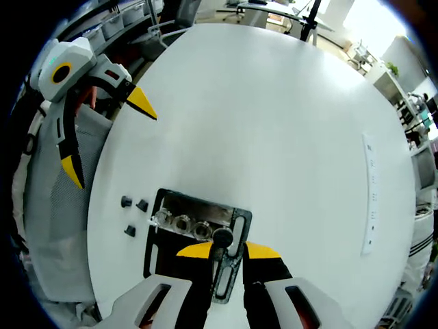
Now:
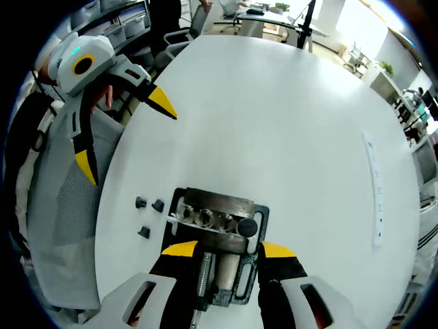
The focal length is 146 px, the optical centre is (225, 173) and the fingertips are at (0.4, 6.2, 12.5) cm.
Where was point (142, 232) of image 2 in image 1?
[128, 231]
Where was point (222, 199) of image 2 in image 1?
[201, 205]
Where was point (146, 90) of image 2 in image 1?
[125, 91]
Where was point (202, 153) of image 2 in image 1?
[187, 152]
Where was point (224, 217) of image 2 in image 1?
[201, 224]
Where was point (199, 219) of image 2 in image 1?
[176, 225]
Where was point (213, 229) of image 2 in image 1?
[190, 235]
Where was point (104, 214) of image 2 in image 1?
[94, 210]
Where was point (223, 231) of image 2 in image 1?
[200, 237]
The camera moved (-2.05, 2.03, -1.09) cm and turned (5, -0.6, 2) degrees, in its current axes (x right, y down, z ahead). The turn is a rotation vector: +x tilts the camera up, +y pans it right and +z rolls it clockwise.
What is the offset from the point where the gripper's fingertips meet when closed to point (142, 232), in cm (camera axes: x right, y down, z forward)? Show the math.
Same point in image 1: (128, 231)
Lens distortion: too large to triangulate
Depth by eye: about 17.6 cm
Right of the camera: about -12.1 cm
Down from the camera: about 8.6 cm
From the fingertips = (right, down, depth) - fingertips = (-12.1, 8.6, 17.6) - (0.4, 6.2, 12.5) = (-12.5, 2.4, 5.1) cm
Would closing now pinch that exact spot? no
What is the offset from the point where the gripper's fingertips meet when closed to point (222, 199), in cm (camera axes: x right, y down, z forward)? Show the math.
Same point in image 1: (201, 205)
Lens distortion: small
Without the rotation = (201, 205) rotated by (-5, 0.6, -2) degrees = (203, 219)
Parallax in y = 219 - 199 = 20 px
Pixels from centre = 219 - 173 = 46 px
Depth = (focal length * move down - pixels from centre * move ahead) / parallax = (146 * 2.03 - 46 * (-1.09)) / 20 = (296.38 - (-50.14)) / 20 = 346.52 / 20 = 17.3 cm
Right of the camera = (x - centre x) * depth / focal length = (222 - 225) * 17.3 / 146 = -0.4 cm
Down from the camera = (y - centre y) * depth / focal length = (199 - 173) * 17.3 / 146 = 3.1 cm
From the fingertips = (right, down, depth) - fingertips = (-0.4, 3.1, 17.3) - (0.4, 6.2, 12.5) = (-0.8, -3.1, 4.8) cm
Would closing now pinch that exact spot? no
